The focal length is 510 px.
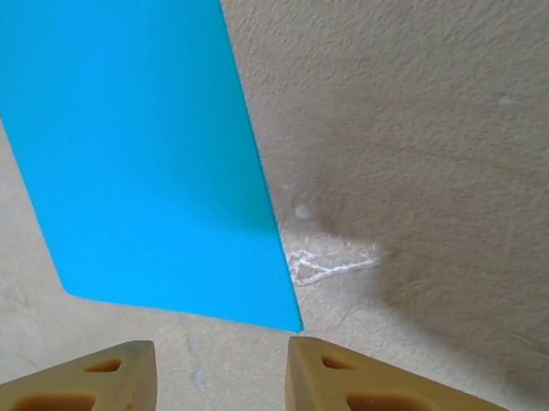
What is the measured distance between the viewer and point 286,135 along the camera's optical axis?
0.323ft

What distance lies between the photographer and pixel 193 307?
0.138m

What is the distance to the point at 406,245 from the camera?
0.307 ft

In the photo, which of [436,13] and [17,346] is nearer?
[436,13]

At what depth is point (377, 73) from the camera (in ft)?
0.274

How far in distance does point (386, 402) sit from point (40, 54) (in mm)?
121

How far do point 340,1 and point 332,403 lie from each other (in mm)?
61

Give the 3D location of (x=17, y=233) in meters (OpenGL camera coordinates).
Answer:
(-0.099, -0.011, -0.186)

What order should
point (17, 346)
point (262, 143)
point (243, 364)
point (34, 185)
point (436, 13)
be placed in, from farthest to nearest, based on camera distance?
point (17, 346), point (34, 185), point (243, 364), point (262, 143), point (436, 13)

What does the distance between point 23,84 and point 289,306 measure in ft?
0.334

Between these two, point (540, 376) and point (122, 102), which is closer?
point (540, 376)

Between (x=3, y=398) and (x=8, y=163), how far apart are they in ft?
0.404

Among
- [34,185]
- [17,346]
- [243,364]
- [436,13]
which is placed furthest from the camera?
[17,346]

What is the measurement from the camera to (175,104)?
0.111m

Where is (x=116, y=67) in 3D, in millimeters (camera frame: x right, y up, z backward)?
(-38, 33, -118)

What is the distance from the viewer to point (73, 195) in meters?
0.151

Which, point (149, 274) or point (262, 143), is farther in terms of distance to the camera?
point (149, 274)

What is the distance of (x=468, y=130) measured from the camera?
80 mm

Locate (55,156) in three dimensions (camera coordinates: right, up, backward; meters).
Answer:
(-0.067, 0.015, -0.148)

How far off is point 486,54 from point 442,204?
0.025 m

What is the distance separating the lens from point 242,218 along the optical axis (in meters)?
0.114

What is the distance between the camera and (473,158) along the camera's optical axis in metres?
0.081

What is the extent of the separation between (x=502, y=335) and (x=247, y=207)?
5.3cm
